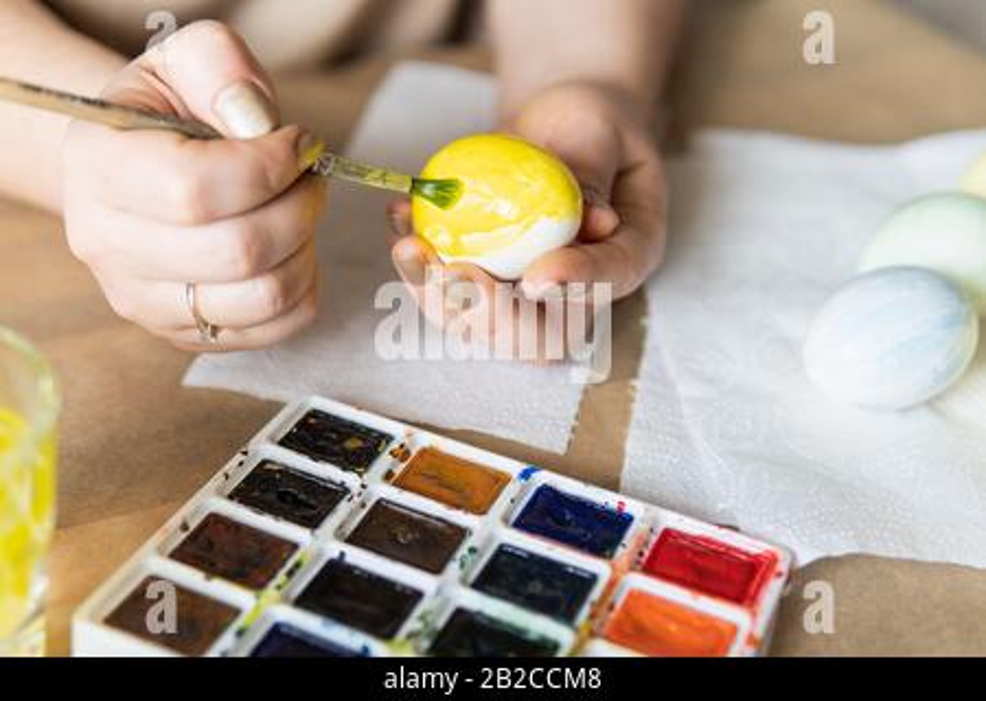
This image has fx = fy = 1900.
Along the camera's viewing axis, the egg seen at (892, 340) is 0.58 meters out.
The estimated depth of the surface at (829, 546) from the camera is 0.54 meters.
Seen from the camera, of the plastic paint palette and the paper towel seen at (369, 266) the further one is the paper towel.
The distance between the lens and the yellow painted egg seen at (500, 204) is 0.56 meters.
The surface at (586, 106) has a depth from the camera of 0.65 meters.
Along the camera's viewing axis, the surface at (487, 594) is 0.50 meters out.
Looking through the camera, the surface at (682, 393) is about 0.60 meters away.
